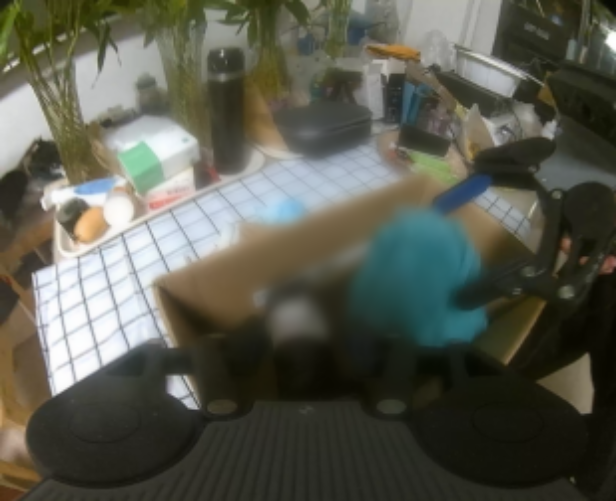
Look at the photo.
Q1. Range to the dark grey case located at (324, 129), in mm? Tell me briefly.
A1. 513 millimeters or so.

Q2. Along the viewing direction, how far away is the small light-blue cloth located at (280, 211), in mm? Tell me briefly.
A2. It's about 437 millimeters away.

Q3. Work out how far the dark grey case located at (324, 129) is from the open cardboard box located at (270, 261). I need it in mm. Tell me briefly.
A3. I get 404 millimeters.

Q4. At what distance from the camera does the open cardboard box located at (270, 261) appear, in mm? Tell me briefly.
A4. 202 millimeters or so.

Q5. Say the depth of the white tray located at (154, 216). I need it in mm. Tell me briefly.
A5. Approximately 426 millimeters.

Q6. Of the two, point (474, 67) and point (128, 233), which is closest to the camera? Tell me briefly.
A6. That would be point (128, 233).

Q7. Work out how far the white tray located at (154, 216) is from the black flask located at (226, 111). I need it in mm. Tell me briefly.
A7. The distance is about 214 millimeters.

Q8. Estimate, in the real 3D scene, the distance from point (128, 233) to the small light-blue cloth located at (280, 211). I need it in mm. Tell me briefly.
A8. Just about 257 millimeters.

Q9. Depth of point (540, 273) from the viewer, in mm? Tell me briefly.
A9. About 115 millimeters.

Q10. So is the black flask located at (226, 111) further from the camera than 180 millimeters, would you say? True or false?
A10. true

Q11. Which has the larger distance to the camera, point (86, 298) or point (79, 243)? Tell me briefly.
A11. Point (79, 243), by depth.

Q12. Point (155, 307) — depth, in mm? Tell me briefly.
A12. 323 millimeters.

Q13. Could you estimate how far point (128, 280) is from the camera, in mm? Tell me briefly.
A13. 346 millimeters.

